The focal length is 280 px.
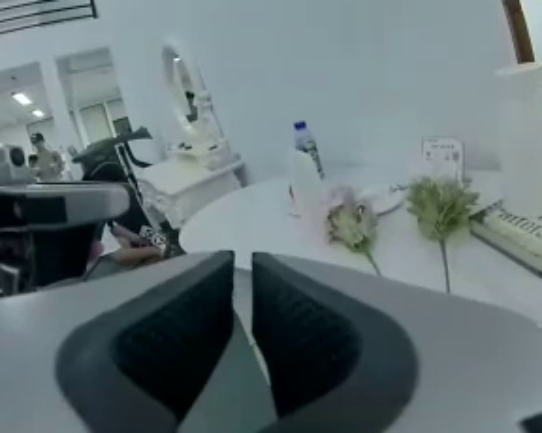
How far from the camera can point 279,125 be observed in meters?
1.191

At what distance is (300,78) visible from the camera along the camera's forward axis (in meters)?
0.976

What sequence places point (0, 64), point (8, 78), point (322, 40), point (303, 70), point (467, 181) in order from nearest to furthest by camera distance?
point (467, 181) → point (322, 40) → point (303, 70) → point (0, 64) → point (8, 78)

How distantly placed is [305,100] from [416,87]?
0.436 metres

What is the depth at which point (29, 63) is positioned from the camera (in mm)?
2516

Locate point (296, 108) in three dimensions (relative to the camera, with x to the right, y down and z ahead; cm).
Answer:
(10.8, -42.2, 107.0)

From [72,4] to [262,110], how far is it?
12.770 feet

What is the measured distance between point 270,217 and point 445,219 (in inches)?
18.56

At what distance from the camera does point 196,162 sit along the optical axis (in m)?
1.716

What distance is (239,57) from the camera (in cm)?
115.4

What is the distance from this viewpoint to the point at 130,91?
2.630 m

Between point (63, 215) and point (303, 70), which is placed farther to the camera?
point (303, 70)

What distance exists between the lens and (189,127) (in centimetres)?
184.7

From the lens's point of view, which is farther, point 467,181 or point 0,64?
point 0,64

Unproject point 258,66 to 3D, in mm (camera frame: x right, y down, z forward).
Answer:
(-45, -638, 1103)

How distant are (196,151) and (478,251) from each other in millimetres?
1562

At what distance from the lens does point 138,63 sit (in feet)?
7.074

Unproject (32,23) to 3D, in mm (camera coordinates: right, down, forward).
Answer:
(-3278, -2338, 2423)

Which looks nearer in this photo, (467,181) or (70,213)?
(70,213)

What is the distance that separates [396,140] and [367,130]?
0.333ft

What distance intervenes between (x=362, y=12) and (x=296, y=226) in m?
0.645

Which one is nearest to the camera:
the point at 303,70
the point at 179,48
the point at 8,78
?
the point at 303,70

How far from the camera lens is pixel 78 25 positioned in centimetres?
273.4
